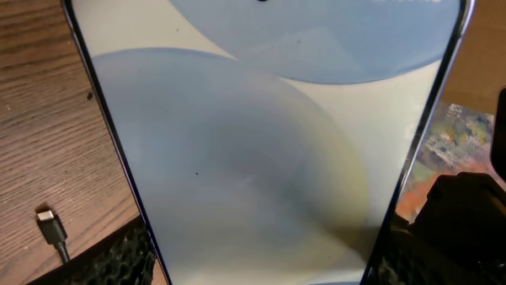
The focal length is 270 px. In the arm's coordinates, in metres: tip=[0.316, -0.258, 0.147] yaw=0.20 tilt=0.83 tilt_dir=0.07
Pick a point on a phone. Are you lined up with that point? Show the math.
Phone: at (268, 81)
Spot straight below the gripper: (267, 230)
Offset right in the picture ~ -0.004 m
Offset up in the picture ~ 0.057 m
Picture right, in the arm's axes = (cos(yaw), sin(yaw)) = (cos(0.20), sin(0.20)) = (0.980, 0.199)
Picture up, in the arm's axes = (-sin(yaw), cos(yaw)) = (-0.199, 0.980)
Move = offset right * picture right + offset up * picture up = -0.004 * (0.980, 0.199) + 0.057 * (-0.199, 0.980) = (-0.015, 0.055) m
Target = tip + move = (0.316, -0.258) + (-0.015, 0.055) = (0.301, -0.203) m
Length of the move = sqrt((-0.015)**2 + 0.055**2) = 0.057 m
Lined up (within 0.02 m)? 0.057 >= 0.02, so no
